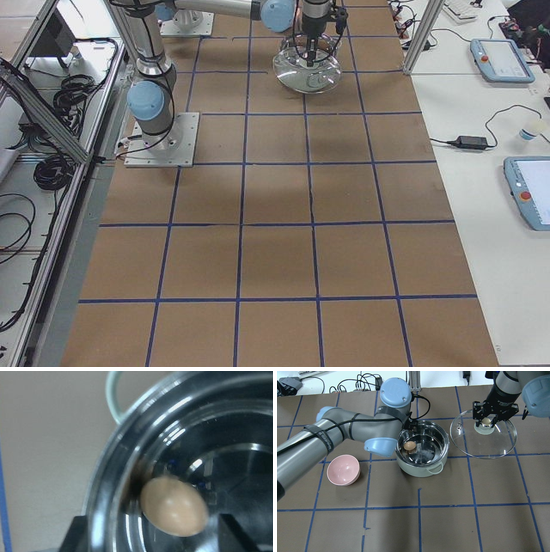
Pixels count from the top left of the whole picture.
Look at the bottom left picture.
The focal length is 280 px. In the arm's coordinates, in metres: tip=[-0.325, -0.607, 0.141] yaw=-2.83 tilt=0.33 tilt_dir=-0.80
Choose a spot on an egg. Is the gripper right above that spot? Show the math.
Egg: pixel (172, 505)
Where the gripper would land: (158, 514)
Error right in the picture: about 0.011 m
Error up in the picture: about 0.006 m
Picture right, in the arm's axes = (cos(yaw), sin(yaw)) = (cos(-2.83), sin(-2.83)) = (-0.952, -0.307)
Picture up, in the arm's axes = (-sin(yaw), cos(yaw)) = (0.307, -0.952)
Move = error right * picture right + error up * picture up = 0.011 * (-0.952, -0.307) + 0.006 * (0.307, -0.952) = (-0.009, -0.009) m
New position = tip + move = (-0.325, -0.607) + (-0.009, -0.009) = (-0.334, -0.616) m
Length of the move = sqrt((-0.009)^2 + (-0.009)^2) = 0.013 m
Lined up (within 0.02 m)? 0.013 < 0.02, so yes
